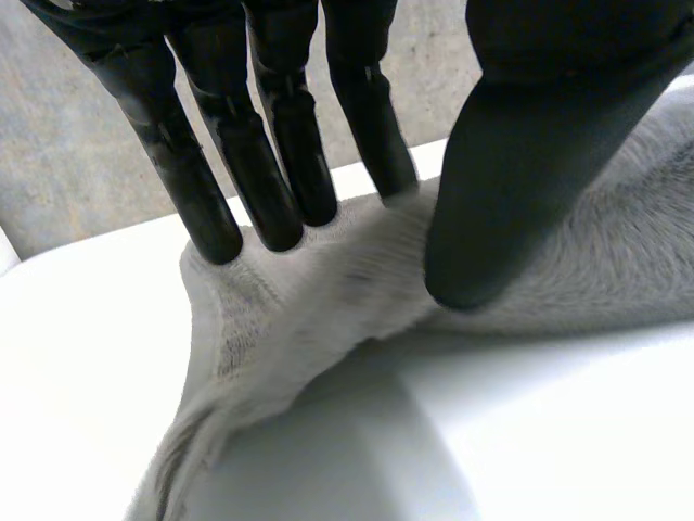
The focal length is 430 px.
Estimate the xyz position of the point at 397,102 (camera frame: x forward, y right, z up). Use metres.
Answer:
(0.705, 0.082, 0.268)

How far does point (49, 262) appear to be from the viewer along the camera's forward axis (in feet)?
1.90

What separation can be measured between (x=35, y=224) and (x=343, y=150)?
47.5 centimetres

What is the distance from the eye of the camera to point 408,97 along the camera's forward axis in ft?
2.32

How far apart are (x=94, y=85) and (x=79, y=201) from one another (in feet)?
0.55

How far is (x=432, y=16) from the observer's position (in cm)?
67.4

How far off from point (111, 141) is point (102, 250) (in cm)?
15.8

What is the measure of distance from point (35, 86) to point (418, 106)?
0.56m

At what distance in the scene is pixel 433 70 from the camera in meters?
0.70

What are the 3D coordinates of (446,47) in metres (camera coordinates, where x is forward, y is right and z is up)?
(0.696, 0.162, 0.357)

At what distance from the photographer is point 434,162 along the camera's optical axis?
0.64 metres

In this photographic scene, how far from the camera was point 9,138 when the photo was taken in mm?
572

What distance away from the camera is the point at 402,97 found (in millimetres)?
705

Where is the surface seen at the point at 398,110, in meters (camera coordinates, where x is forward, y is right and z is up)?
(0.710, 0.084, 0.257)

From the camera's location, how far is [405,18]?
2.176 feet

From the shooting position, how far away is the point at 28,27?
540 mm

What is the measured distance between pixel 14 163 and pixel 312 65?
44.4 cm

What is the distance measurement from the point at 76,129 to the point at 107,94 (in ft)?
0.22
